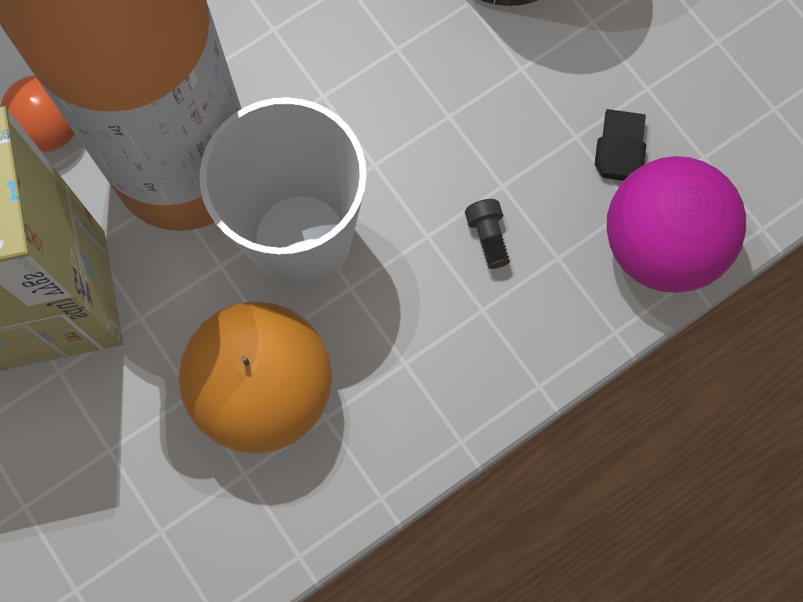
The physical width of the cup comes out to 8 cm.
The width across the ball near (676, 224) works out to 6 cm.
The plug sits 60 cm from the camera.
